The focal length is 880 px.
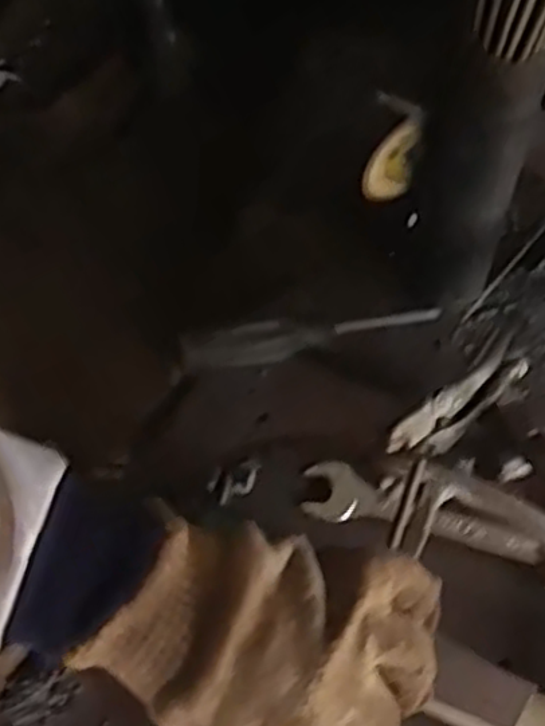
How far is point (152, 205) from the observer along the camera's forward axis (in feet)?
6.13

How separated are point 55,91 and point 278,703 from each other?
150.9cm

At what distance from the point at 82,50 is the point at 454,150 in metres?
1.27

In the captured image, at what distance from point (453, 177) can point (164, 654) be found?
33.4 centimetres

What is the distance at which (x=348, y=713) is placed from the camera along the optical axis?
347 mm

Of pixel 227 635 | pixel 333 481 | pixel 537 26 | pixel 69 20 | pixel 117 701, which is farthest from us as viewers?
pixel 69 20

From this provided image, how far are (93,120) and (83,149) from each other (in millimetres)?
67

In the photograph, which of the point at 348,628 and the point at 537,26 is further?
the point at 537,26

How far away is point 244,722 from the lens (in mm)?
338

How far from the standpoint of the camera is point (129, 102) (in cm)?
170.0

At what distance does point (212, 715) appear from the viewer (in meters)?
0.34

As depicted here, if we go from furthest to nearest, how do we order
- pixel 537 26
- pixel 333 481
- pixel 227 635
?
pixel 333 481 > pixel 537 26 > pixel 227 635

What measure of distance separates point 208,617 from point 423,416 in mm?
172

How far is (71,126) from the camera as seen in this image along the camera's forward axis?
172.5 cm

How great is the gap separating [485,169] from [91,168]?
137.2 centimetres

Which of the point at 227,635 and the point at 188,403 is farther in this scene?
the point at 188,403

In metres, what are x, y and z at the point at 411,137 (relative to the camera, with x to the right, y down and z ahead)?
(0.084, -0.133, 0.548)

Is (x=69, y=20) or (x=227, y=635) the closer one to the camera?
(x=227, y=635)

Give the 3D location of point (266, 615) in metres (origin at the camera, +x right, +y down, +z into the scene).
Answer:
(-0.002, 0.102, 0.350)

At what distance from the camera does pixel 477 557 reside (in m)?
0.52

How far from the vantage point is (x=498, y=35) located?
0.45m

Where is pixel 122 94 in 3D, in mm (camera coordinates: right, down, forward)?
(-267, -477, 1686)

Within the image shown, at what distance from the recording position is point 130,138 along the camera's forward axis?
1765 mm
